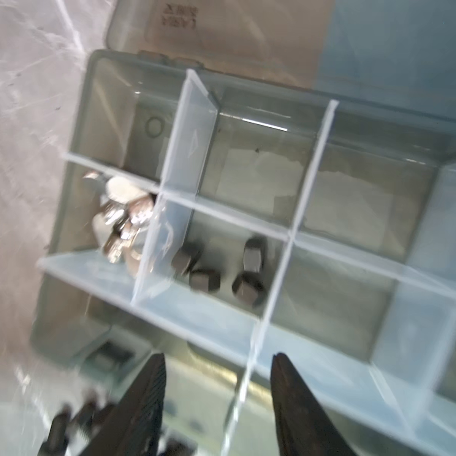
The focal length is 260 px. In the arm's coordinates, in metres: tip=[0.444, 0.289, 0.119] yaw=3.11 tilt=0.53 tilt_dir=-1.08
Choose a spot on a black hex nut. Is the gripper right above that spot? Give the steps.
Black hex nut: pixel (186, 257)
Spot straight below the gripper: (247, 302)
Offset right in the picture ≈ -0.042 m
Offset up in the picture ≈ 0.027 m
Picture right, in the arm's axes = (cos(yaw), sin(yaw)) = (cos(3.11), sin(3.11)) = (-1.000, 0.032)
Picture up, in the arm's axes = (-sin(yaw), cos(yaw)) = (-0.032, -1.000)
Move = offset right * picture right + offset up * picture up = -0.042 * (-1.000, 0.032) + 0.027 * (-0.032, -1.000) = (0.041, -0.028) m
Goal = tip + move = (0.444, 0.289) + (0.041, -0.028) = (0.485, 0.261) m
Length of the move = sqrt(0.041^2 + (-0.028)^2) = 0.050 m
Lined up (within 0.02 m)? 0.050 >= 0.02, so no
